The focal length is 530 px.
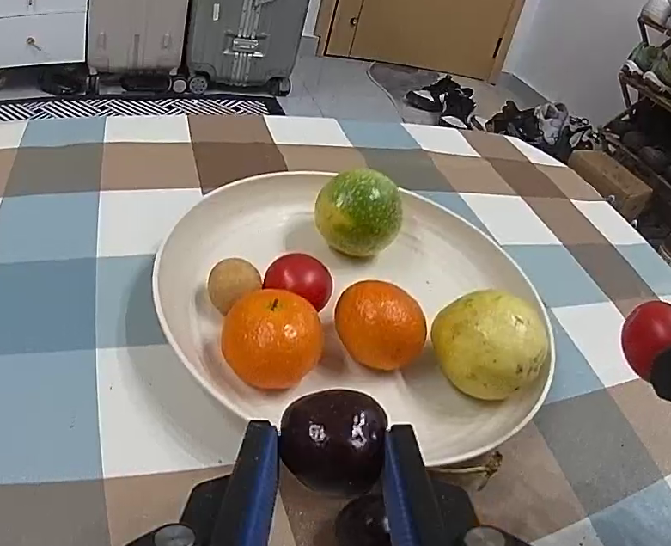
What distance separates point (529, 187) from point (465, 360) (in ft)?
1.166

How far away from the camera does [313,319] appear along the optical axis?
0.270 meters

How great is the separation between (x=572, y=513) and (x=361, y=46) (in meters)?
2.730

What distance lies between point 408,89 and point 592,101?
0.952 metres

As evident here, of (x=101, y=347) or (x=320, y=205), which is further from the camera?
(x=320, y=205)

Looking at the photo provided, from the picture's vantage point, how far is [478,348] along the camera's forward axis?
0.273 meters

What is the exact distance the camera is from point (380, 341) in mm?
283

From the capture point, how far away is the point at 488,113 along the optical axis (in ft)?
8.311

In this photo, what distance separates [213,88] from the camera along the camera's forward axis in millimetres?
1953

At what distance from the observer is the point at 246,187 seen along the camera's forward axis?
365 millimetres

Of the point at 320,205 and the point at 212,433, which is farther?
the point at 320,205

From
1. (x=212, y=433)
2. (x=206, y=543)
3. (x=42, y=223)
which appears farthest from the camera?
(x=42, y=223)

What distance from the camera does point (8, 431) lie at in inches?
8.61

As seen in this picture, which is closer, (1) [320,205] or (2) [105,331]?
(2) [105,331]

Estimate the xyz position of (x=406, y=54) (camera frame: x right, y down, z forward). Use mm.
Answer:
(394, -1212, 2745)

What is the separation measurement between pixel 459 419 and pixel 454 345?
0.045 metres

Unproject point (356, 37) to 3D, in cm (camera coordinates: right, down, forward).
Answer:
(11.0, -124.6, 260.5)

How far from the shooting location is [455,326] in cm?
28.4

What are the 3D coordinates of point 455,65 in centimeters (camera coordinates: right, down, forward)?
(69.6, -120.8, 286.2)

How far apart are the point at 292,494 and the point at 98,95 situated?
187.4 cm

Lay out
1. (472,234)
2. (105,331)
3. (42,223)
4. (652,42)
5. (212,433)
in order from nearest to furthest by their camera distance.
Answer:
(212,433)
(105,331)
(42,223)
(472,234)
(652,42)

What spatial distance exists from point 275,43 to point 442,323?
1843mm

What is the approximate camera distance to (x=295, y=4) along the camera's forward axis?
1780mm
